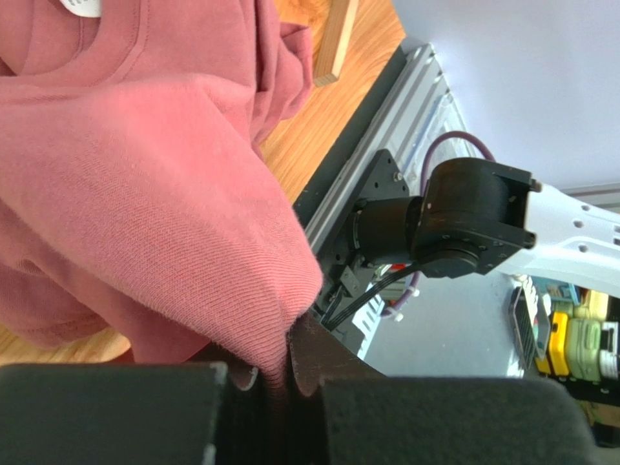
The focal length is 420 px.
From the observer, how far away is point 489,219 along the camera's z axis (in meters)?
0.315

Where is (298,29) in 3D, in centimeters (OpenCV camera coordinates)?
(-1.0, -15.7, 32.5)

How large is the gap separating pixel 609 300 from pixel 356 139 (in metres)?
4.093

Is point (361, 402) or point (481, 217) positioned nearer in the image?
point (361, 402)

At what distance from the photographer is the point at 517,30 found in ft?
1.720

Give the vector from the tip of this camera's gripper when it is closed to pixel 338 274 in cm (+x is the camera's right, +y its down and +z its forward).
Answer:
(3.7, 1.7, 23.3)

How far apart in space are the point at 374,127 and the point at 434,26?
20.0cm

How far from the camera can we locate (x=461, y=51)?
1.885 ft

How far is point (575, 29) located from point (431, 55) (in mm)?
164

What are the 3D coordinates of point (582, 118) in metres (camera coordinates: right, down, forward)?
(0.353, -0.148, 0.568)

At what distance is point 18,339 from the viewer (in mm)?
202

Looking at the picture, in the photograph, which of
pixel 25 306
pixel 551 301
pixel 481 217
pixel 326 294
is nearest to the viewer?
pixel 25 306

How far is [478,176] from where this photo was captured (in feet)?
1.069

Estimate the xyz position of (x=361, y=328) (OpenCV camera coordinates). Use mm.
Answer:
(50, 95, 419)

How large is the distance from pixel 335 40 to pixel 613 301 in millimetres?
4155

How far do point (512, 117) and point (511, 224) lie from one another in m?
0.351

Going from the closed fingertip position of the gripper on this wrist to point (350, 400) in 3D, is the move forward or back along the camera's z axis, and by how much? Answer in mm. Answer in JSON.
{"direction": "back", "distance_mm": 116}

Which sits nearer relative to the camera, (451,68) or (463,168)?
(463,168)

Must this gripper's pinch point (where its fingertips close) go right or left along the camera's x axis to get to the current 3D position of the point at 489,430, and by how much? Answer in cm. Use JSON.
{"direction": "right", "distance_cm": 2.5}

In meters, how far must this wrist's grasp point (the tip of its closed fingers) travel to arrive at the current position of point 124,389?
0.117

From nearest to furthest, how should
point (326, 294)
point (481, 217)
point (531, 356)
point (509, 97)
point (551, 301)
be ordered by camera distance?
point (481, 217)
point (326, 294)
point (509, 97)
point (531, 356)
point (551, 301)

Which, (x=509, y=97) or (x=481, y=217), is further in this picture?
(x=509, y=97)

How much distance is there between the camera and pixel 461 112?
0.642m

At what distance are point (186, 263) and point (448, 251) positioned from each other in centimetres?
26.6

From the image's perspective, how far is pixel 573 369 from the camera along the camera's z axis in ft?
11.707

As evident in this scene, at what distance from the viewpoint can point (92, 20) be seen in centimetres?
20.4

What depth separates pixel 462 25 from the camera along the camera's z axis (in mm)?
548
